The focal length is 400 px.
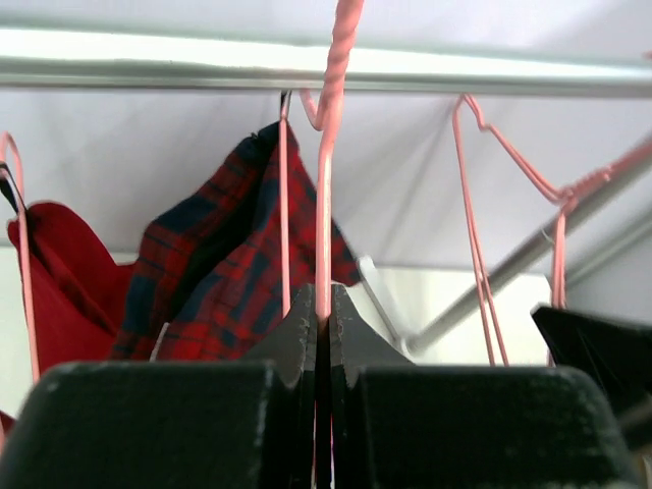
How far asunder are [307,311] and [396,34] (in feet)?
1.196

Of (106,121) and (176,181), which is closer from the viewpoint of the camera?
(106,121)

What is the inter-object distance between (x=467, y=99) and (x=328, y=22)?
188 mm

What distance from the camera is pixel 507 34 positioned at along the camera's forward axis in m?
0.395

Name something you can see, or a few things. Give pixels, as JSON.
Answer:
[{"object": "skirt", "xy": [209, 275]}, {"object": "rail", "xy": [153, 59]}, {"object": "hanger", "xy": [324, 194]}]

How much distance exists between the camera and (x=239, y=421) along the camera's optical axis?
3.2 centimetres

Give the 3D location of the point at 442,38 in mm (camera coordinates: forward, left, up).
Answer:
(395, -112, 209)

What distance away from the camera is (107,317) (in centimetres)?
33.1

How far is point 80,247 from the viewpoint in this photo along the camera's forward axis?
32.7 centimetres

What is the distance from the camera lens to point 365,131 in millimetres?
495

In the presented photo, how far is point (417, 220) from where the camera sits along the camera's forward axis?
2.169 feet

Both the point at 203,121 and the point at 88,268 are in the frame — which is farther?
the point at 203,121

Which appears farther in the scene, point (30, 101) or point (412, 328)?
point (412, 328)

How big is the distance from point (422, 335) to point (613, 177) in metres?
0.381

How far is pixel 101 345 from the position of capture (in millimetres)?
326

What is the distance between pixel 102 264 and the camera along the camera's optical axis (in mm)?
341

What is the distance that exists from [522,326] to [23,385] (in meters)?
0.805

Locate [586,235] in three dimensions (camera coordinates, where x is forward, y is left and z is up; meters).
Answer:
(0.749, -0.485, 0.022)
